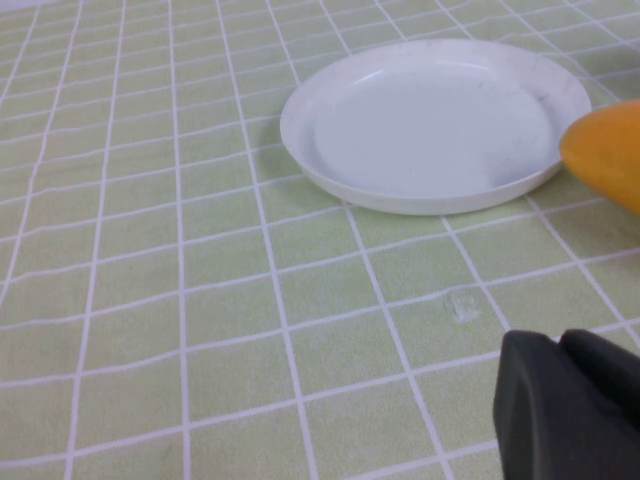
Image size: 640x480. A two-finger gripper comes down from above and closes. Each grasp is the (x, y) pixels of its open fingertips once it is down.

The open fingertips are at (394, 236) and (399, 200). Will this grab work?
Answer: Yes

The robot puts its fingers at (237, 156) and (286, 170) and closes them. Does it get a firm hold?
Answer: No

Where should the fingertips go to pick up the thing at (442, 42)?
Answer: [[272, 195], [350, 166]]

